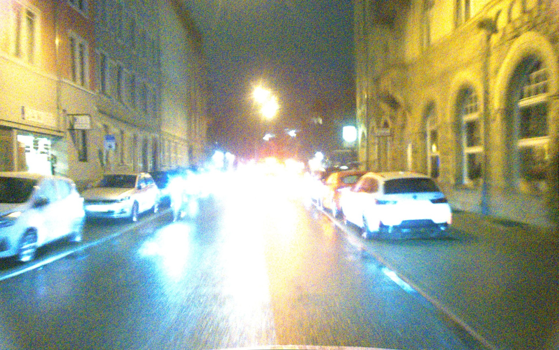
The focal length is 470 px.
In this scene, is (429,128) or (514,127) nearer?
(514,127)

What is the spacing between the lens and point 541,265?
7147 mm

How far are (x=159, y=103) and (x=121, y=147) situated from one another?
14.4 meters

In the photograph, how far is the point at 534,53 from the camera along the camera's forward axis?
10630 millimetres

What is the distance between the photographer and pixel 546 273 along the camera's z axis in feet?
22.0

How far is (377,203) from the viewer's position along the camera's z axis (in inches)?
407

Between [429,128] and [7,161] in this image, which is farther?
[429,128]

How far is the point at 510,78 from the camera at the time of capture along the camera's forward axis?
11764mm

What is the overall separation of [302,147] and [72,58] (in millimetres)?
48419

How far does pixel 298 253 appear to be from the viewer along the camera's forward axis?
9108 mm

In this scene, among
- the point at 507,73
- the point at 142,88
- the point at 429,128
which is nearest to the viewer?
the point at 507,73

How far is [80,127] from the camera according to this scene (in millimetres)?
20630

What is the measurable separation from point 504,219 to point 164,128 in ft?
106

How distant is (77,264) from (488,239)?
787cm

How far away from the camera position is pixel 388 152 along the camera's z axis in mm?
25147

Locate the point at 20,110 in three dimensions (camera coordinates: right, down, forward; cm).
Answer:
(-941, -209, 1679)

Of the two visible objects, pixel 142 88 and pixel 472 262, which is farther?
pixel 142 88

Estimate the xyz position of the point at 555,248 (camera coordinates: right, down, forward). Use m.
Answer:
(4.69, 1.24, 8.11)

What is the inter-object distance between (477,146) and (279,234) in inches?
275

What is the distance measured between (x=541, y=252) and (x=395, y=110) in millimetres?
14694

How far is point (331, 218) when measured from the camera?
16071 mm

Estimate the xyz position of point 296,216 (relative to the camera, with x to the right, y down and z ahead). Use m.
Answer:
(0.43, 1.44, 16.05)

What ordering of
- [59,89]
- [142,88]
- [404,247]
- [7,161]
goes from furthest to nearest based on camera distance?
[142,88] > [59,89] > [7,161] > [404,247]
